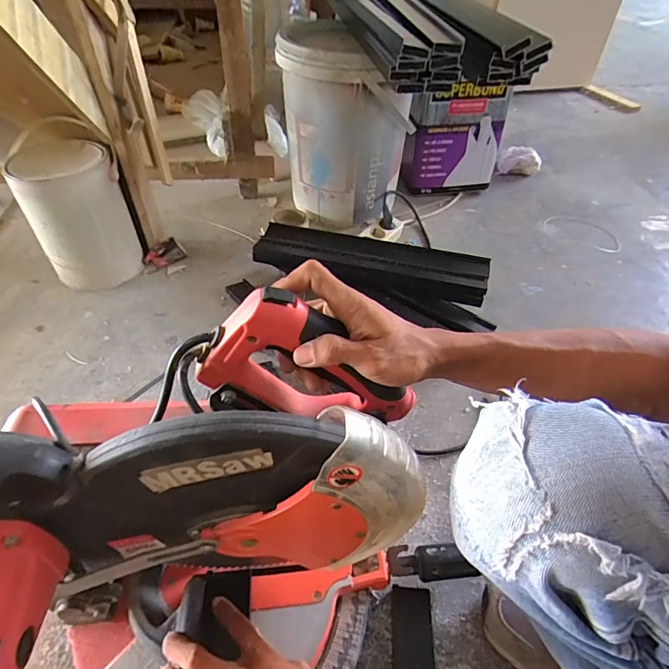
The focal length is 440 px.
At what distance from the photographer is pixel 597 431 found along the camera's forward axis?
8.77 inches

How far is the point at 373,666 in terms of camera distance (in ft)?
1.52

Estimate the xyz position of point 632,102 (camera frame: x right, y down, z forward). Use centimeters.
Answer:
(110.4, -85.6, 165.1)

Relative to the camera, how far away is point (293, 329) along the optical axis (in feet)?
1.11

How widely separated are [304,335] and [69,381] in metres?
0.58

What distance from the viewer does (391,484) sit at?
0.31 meters

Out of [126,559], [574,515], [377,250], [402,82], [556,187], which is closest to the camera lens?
[574,515]

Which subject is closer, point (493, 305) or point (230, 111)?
point (493, 305)

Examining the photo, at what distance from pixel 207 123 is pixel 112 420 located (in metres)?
1.29

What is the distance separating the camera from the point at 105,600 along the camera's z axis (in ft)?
1.30

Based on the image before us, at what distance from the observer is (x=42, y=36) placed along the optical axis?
0.61 meters

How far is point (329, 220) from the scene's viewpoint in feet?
3.60

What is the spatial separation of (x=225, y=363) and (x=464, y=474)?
0.651ft

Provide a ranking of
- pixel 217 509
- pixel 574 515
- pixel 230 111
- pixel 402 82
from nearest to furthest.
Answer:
pixel 574 515 → pixel 217 509 → pixel 402 82 → pixel 230 111

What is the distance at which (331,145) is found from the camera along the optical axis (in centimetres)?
96.4

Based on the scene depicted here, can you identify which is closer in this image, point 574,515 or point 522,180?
point 574,515

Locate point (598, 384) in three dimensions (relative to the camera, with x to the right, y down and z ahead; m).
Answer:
(0.221, 0.042, 0.364)

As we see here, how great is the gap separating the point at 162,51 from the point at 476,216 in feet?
5.63

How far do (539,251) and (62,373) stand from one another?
3.342 ft

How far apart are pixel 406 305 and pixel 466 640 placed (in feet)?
1.73

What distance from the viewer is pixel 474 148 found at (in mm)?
1111

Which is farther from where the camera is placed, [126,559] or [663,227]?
[663,227]

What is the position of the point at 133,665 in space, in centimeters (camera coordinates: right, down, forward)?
(-19.0, 31.3, 40.2)
